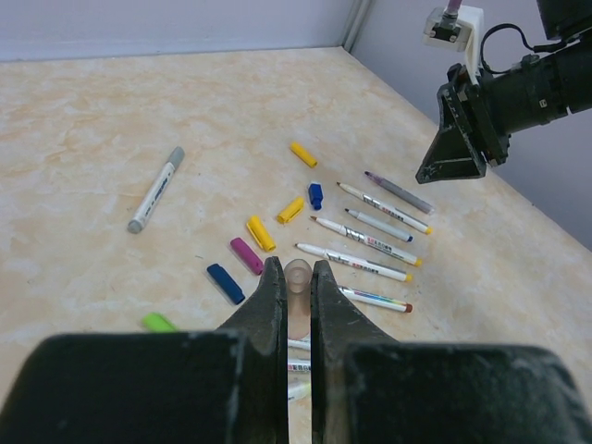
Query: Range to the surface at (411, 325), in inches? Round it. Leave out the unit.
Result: 14
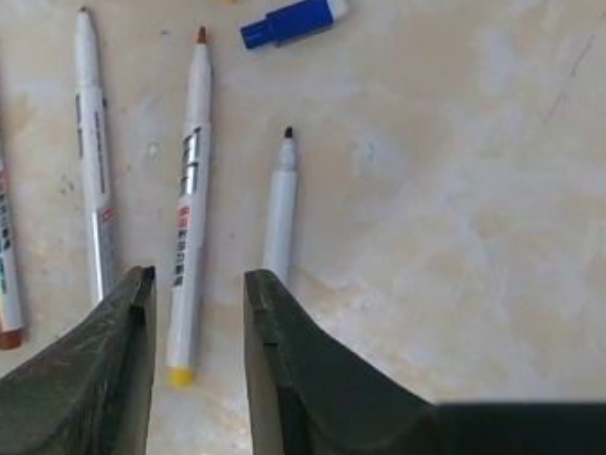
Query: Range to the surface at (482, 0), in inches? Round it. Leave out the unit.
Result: 11
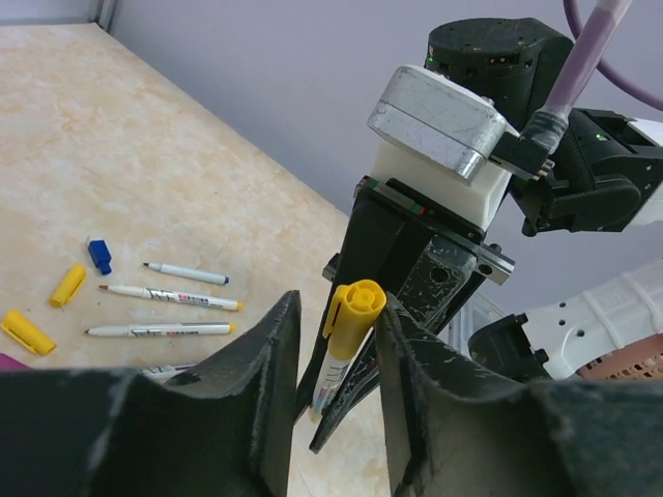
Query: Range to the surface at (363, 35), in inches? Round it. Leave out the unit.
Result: 24
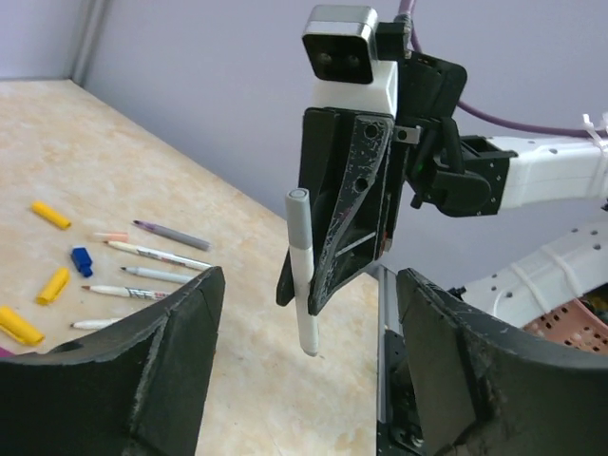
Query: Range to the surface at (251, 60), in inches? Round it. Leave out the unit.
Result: 27
